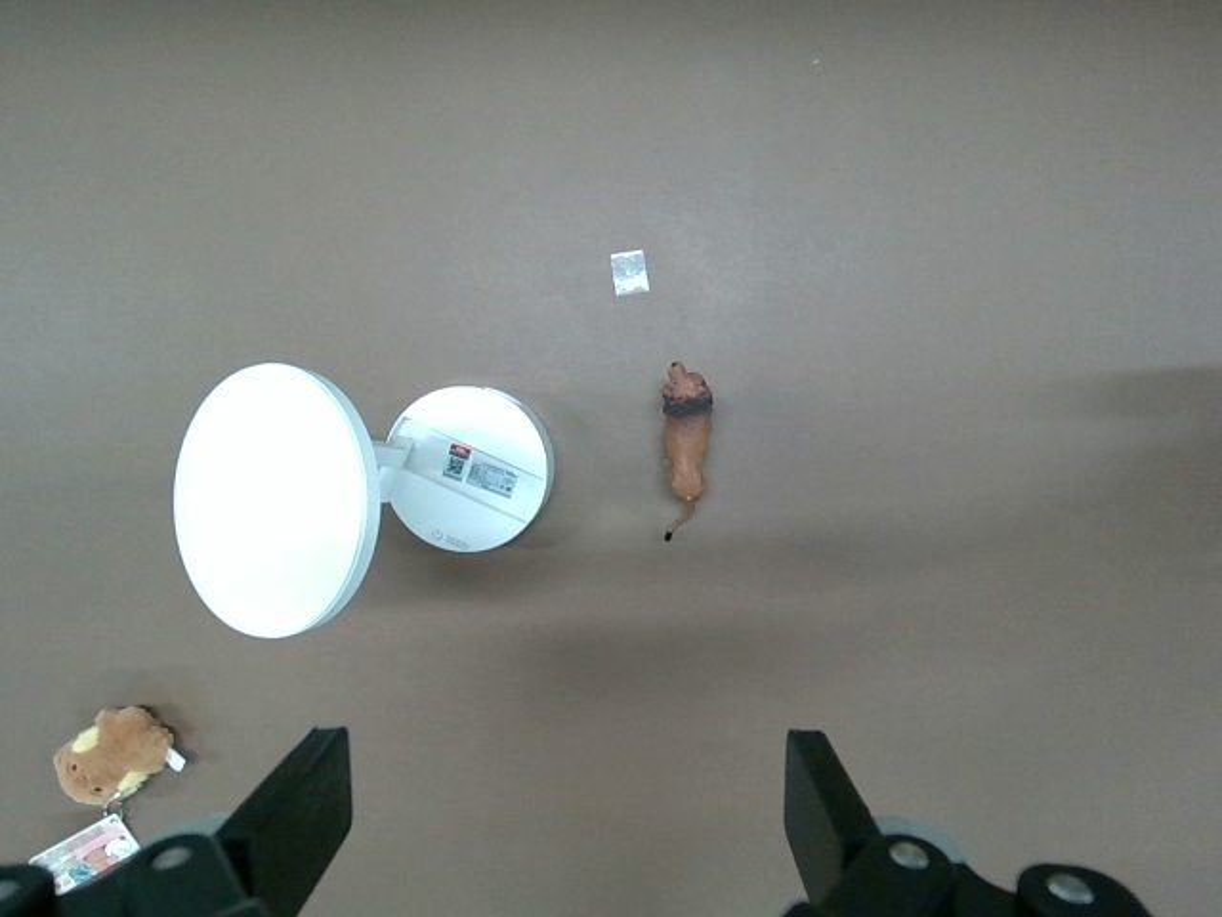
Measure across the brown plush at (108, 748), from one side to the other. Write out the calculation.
Physical size ≈ 5.8 cm
Edges: (92, 727), (138, 788)
Apparent size = √((138 − 92)² + (788 − 727)²) = 76 px
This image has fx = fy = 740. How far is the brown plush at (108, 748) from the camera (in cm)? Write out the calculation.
Depth = focal length × physical size / apparent size = 740 × 5.8 / 76 = 56.5 cm
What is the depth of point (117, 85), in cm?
53.5
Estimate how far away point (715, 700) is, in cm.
55.9
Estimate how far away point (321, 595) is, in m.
0.30
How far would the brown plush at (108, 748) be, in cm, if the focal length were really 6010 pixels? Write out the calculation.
Depth = focal length × physical size / apparent size = 6010 × 5.8 / 76 = 458.7 cm
